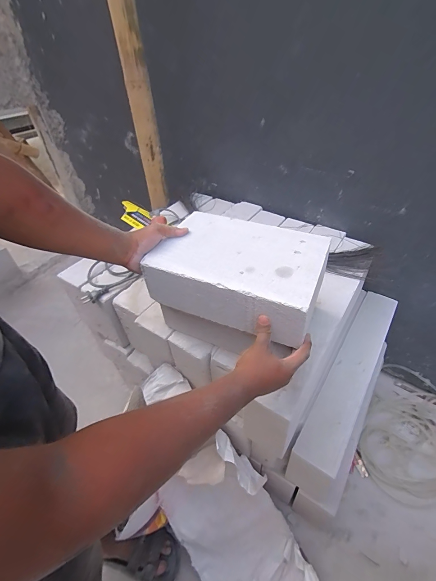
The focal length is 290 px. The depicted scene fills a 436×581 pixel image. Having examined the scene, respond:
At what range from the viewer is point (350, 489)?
2.994 ft

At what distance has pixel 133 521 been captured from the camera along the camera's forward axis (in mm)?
693

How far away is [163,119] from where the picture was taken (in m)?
1.11

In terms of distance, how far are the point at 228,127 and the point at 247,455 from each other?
3.337 ft

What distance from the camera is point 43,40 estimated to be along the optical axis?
1.19 m

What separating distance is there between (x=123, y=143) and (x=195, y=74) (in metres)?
0.49

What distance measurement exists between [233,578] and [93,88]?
169.9cm

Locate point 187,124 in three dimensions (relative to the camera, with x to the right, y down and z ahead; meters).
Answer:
(-0.110, -0.629, 1.076)

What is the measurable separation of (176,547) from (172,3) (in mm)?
1619

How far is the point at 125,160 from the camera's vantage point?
1.36 m

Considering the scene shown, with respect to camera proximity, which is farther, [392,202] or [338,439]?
[392,202]

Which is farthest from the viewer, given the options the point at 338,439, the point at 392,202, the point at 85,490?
the point at 392,202

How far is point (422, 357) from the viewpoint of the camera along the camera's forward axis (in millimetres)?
1001

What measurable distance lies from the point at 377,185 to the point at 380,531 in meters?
0.97

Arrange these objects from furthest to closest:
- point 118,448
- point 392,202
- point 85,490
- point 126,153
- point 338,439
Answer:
point 126,153
point 392,202
point 338,439
point 118,448
point 85,490

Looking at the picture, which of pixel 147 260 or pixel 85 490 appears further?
pixel 147 260

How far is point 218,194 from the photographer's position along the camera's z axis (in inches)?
44.63

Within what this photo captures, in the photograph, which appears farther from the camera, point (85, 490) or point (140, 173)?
point (140, 173)

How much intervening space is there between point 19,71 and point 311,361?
5.750ft

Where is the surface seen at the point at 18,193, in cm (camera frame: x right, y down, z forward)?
(-24.2, -12.1, 37.2)

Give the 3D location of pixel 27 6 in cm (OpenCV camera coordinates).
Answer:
(-72.3, -109.7, 112.2)

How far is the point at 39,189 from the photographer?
39.0 cm

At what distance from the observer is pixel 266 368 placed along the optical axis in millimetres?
426
